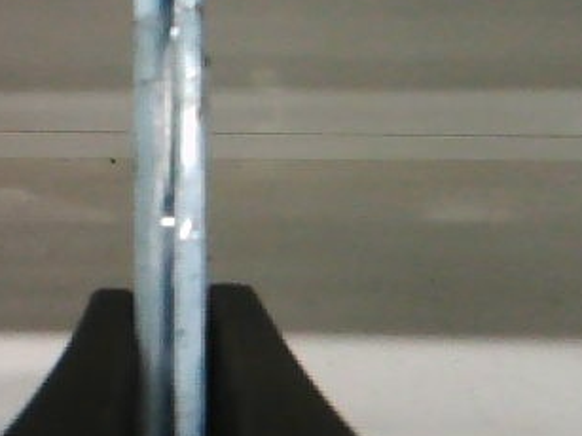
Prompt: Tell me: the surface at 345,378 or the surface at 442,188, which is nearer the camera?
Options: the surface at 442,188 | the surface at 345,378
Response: the surface at 345,378

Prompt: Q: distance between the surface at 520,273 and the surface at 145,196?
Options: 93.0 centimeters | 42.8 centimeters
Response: 42.8 centimeters

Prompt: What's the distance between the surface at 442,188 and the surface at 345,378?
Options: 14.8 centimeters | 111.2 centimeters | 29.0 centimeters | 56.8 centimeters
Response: 14.8 centimeters

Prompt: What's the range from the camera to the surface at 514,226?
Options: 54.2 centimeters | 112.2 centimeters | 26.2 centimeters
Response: 54.2 centimeters

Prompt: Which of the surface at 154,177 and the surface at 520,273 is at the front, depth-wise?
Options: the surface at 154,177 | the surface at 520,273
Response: the surface at 154,177

